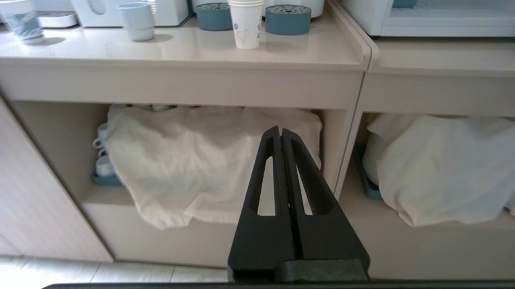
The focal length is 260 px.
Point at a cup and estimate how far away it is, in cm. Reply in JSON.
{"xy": [134, 11], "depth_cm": 59.0}
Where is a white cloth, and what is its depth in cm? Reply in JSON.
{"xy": [183, 149], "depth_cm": 81.8}
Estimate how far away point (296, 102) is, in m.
0.569
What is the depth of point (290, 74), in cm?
52.9
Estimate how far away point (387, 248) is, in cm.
88.3
